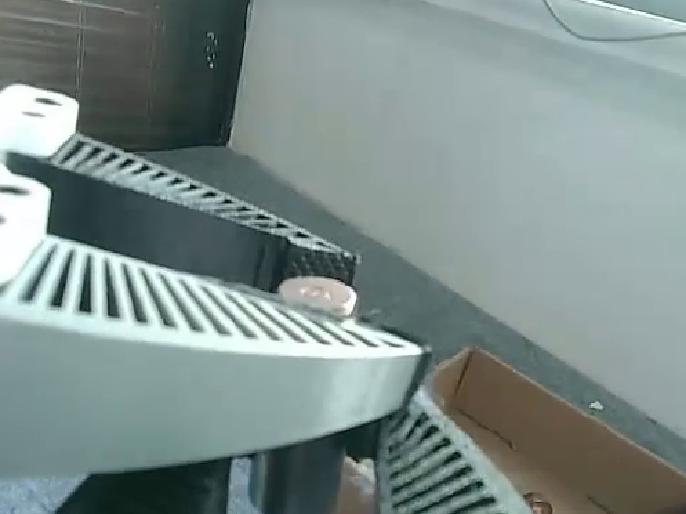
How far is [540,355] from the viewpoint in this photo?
0.525 m

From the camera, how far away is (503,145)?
53.3 centimetres

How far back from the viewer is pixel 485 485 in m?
0.086

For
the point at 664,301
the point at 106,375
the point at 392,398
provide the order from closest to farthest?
the point at 106,375
the point at 392,398
the point at 664,301

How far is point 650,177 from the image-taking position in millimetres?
452

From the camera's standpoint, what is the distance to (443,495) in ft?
0.281

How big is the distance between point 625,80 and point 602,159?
58mm

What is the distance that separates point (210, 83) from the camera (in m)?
0.797

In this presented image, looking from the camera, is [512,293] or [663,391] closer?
[663,391]

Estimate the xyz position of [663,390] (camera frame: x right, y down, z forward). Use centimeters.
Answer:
(24.0, 10.0, 47.1)

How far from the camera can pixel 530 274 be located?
1.751 feet

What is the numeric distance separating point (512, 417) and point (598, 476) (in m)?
0.058

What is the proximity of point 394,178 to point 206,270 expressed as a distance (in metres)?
0.512

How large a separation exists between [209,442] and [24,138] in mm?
68

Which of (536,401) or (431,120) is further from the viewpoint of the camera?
(431,120)

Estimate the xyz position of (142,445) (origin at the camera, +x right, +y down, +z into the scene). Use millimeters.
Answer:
(-23, 22, 73)

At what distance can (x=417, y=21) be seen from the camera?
57.7 centimetres
